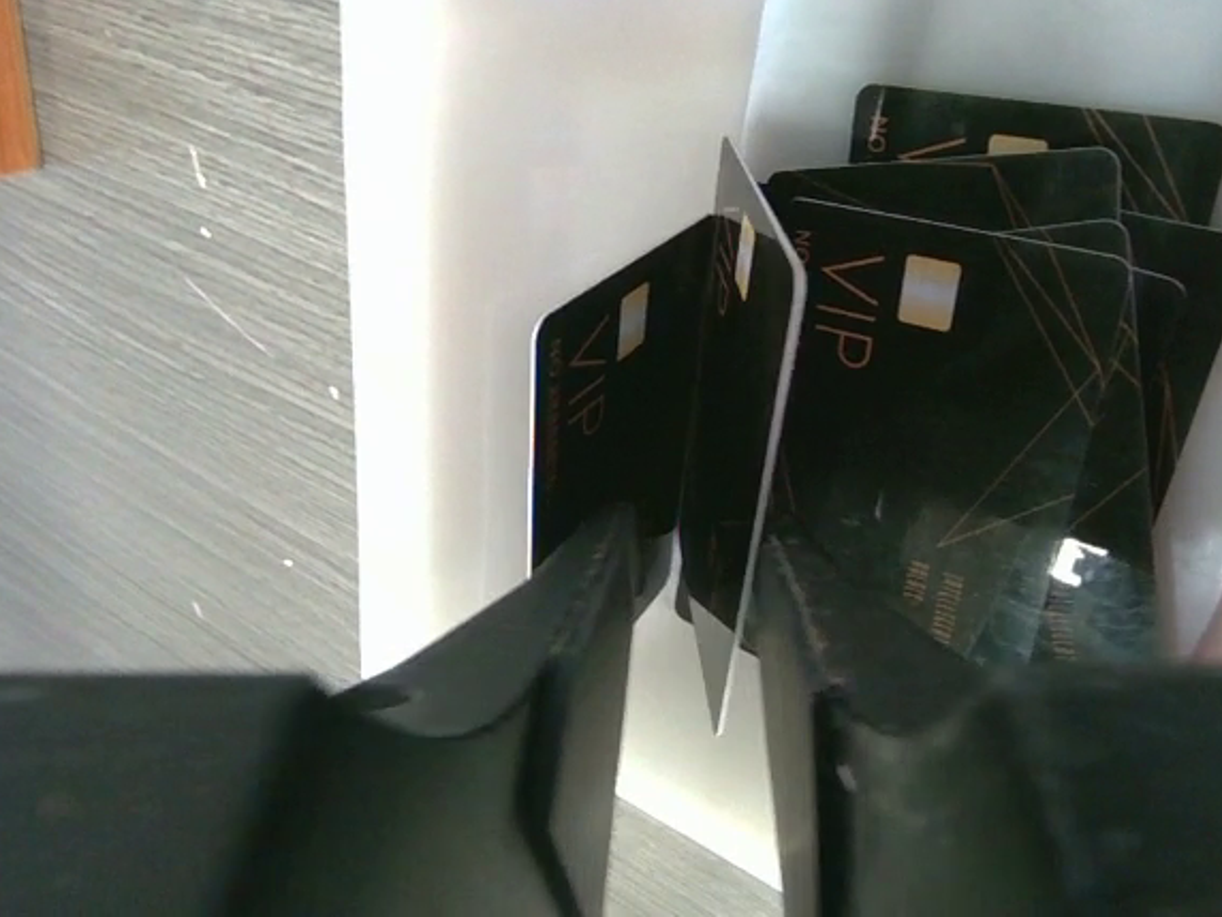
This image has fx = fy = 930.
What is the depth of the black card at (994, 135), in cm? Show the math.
True size ≈ 5.3 cm
Edge pixels: (855, 110), (1221, 176)
Apparent size = √((1221 - 855)² + (176 - 110)²) = 372 px
Depth = focal length · true size / apparent size = 930 · 5.3 / 372 = 13.2 cm
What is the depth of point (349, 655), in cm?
28.4
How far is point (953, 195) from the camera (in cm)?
13.5
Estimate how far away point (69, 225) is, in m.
0.27
